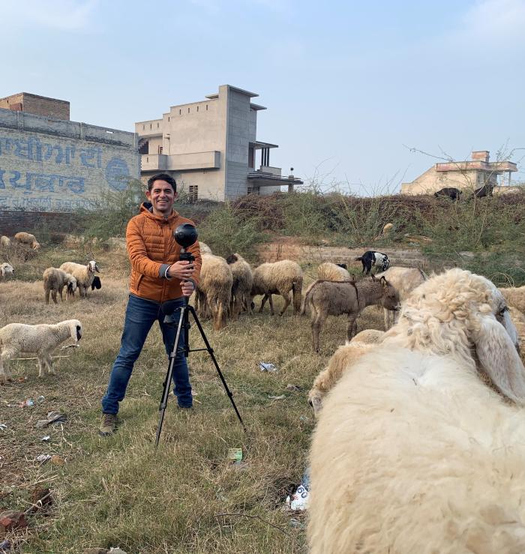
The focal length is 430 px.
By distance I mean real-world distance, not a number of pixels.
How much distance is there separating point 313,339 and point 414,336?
4699mm

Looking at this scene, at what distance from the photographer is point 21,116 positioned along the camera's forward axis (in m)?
22.2

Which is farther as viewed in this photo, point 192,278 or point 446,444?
point 192,278

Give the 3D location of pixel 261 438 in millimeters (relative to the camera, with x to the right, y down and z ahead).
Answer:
(-10, 1417, 3758)

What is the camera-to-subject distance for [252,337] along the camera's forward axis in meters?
7.27

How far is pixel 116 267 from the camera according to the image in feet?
50.0

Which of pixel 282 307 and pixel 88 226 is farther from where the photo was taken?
pixel 88 226

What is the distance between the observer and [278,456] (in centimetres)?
351

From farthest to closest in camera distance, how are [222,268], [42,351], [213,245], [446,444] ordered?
[213,245], [222,268], [42,351], [446,444]

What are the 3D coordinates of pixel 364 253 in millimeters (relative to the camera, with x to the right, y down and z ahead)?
(2915, -667, 12266)

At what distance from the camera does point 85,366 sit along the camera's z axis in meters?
5.85

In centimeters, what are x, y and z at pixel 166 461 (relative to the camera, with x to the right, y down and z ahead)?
(-74, 142, 330)

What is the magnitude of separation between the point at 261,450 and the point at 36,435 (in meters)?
2.16

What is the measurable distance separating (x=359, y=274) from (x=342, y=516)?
10794mm

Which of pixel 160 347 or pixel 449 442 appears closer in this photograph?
pixel 449 442

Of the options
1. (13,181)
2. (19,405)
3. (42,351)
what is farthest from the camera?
(13,181)

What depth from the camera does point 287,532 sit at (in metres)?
2.63

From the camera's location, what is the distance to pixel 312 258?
524 inches

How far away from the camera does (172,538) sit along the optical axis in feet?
8.38

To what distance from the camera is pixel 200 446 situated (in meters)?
3.59

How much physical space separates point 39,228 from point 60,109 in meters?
10.5

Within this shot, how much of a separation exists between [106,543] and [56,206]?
2442 centimetres

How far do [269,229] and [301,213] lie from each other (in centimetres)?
208
